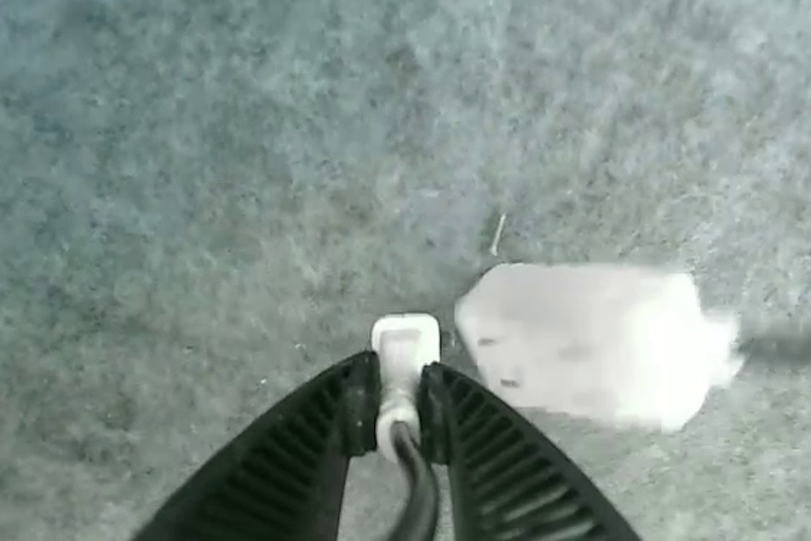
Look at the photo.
The depth at the white outlet block is 0.169 m.
The depth at the small white two-prong plug is 0.155 m.
Based on the photo, the length of the white outlet block is estimated at 0.079 m.
In the real scene, the white outlet block at [588, 343] and the small white two-prong plug at [401, 343] are separated by 0.050 m, point to point.
